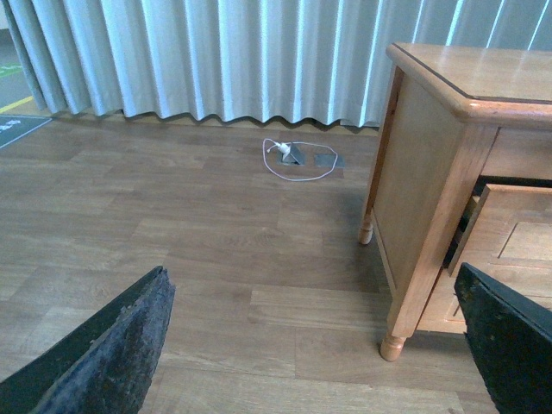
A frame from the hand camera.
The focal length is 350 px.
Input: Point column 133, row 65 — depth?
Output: Roughly 158.2 centimetres.
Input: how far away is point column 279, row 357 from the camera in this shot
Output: Roughly 68.0 centimetres.
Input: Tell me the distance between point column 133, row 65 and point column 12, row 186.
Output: Roughly 76.1 centimetres.
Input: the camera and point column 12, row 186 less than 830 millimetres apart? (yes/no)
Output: No.
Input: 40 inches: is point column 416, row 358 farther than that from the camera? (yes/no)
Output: No.
